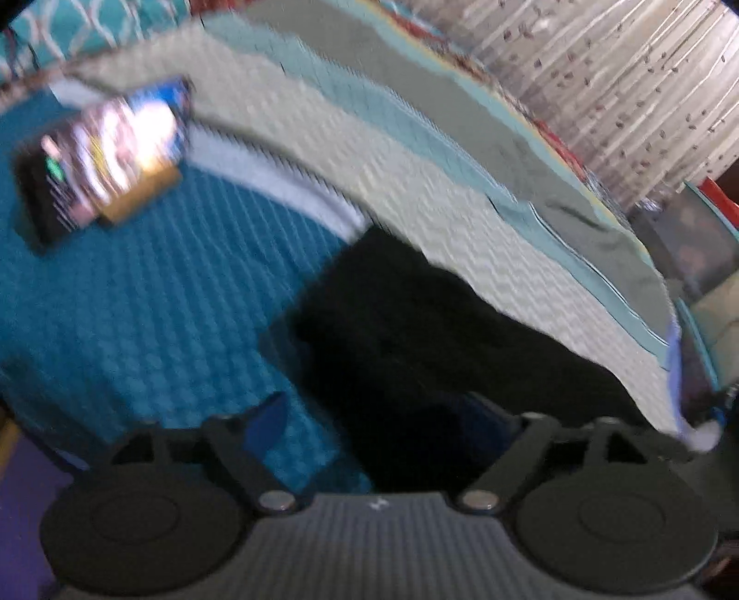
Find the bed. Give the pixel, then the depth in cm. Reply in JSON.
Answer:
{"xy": [162, 323], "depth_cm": 17.1}

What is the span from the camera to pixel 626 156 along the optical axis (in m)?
1.099

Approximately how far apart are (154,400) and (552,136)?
1158 mm

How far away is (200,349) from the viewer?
0.590 ft

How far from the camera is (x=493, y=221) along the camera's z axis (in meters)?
0.546

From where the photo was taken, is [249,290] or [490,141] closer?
[249,290]

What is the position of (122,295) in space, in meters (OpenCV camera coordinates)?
(-0.156, -0.012, 0.164)

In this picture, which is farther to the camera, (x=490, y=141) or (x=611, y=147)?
(x=611, y=147)

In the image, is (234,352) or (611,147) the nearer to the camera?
(234,352)

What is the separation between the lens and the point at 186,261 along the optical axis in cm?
20.6

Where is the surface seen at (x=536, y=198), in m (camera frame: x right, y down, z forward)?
(0.333, -0.250, 0.649)

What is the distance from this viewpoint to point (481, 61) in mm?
1033

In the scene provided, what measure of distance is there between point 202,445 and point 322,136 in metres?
0.416

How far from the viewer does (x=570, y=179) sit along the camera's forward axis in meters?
0.756

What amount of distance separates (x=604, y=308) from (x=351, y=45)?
797 mm

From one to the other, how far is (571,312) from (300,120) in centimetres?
52.3

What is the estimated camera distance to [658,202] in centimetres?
115.6

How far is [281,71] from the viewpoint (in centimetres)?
45.9
